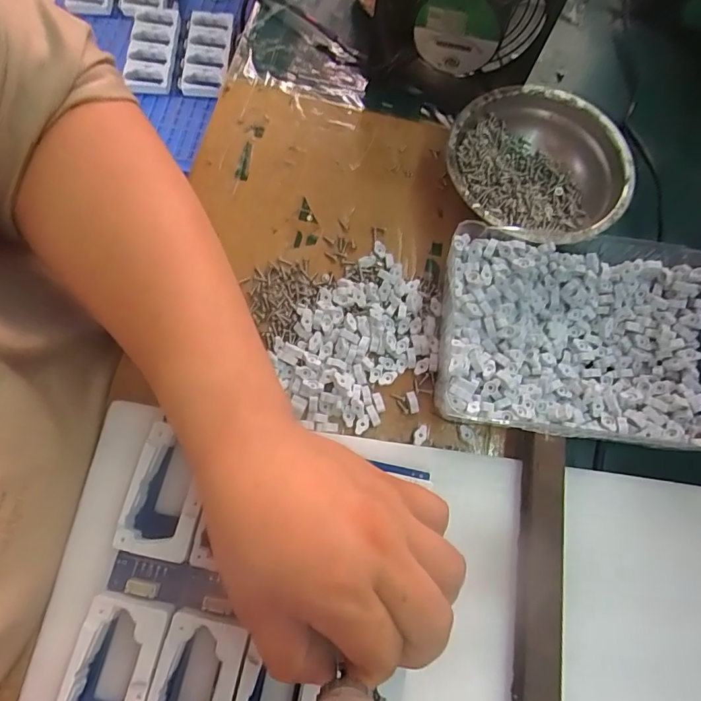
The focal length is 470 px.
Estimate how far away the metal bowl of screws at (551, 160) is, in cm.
33.2
